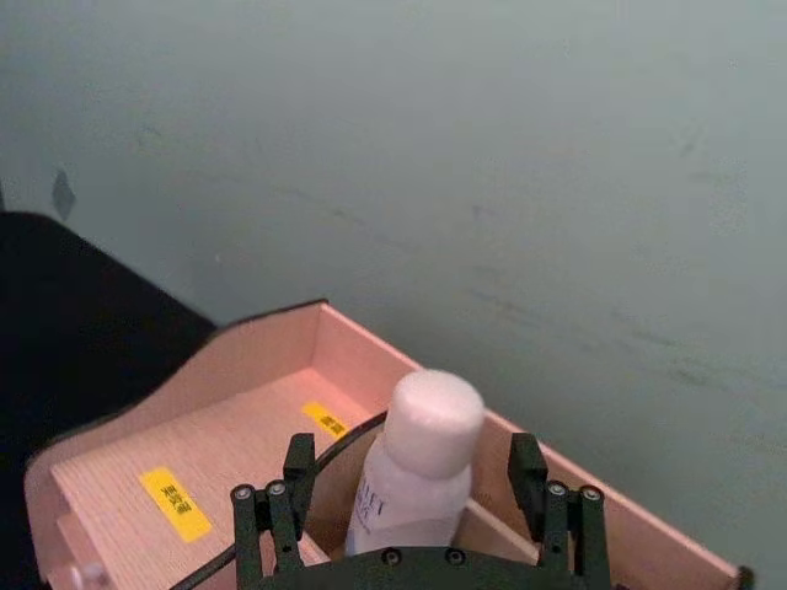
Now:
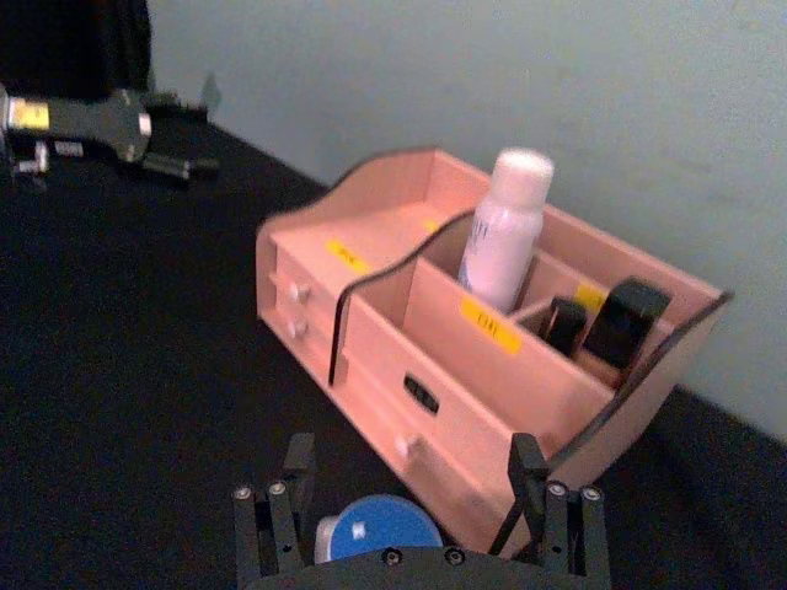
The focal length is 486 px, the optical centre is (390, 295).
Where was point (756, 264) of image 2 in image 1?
[740, 464]
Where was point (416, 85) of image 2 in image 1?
[301, 207]
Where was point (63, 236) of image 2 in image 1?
out of view
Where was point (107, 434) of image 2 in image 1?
out of view
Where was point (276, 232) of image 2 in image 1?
[62, 464]
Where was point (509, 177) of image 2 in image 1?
[414, 430]
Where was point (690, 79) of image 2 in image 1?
[637, 231]
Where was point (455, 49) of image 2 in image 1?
[346, 170]
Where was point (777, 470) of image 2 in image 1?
out of view
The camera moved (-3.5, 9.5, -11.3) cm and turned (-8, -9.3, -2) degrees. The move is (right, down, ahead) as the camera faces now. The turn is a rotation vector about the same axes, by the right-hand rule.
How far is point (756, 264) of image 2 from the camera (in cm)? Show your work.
Match in image 1: (740, 464)
Lens distortion: small
Corrected for the turn = (740, 464) rotated by (8, 9.3, 2) degrees = (851, 424)
Parallax in y = 424 - 264 = 160 px
Pixels from centre = 424 - 295 = 129 px
Depth = (focal length * move down - pixels from centre * move ahead) / parallax = (486 * 9.5 - 129 * (-11.3)) / 160 = (4617 - (-1457.7)) / 160 = 6074.7 / 160 = 38.0 cm
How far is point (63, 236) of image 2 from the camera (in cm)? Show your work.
Match in image 1: out of view, so can't triangulate
Estimated depth ≈ 48.6 cm
